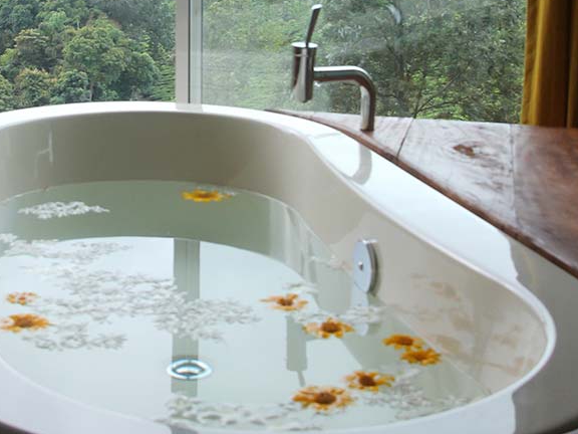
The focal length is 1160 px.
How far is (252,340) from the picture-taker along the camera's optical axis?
76.7 inches

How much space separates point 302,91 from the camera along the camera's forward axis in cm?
268

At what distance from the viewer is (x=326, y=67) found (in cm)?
281

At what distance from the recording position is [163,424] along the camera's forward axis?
3.67ft

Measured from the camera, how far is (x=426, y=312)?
6.19 feet

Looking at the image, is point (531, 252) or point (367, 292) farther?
point (367, 292)

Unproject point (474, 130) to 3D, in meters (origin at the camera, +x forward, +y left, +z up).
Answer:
(2.68, -0.43, 0.20)

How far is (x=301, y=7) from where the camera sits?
119 inches

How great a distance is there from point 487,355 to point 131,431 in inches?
28.9

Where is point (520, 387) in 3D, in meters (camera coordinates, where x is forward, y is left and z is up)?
(1.22, -0.24, -0.18)

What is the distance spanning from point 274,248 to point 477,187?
53 centimetres

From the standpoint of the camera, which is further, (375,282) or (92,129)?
(92,129)

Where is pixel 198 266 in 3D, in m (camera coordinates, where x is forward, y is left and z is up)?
(2.36, 0.19, -0.10)

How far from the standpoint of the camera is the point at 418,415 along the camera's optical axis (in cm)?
163

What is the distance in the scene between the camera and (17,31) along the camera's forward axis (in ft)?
10.9

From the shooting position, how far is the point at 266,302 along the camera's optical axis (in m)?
2.13

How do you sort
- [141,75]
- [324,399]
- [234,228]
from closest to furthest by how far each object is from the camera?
[324,399]
[234,228]
[141,75]

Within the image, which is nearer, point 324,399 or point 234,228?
point 324,399

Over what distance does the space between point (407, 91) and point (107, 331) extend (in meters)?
1.33

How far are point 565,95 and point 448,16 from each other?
0.39 meters

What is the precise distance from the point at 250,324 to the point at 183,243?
0.54m

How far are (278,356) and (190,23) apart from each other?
1.43m

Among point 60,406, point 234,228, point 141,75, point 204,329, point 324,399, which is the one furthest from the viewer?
point 141,75
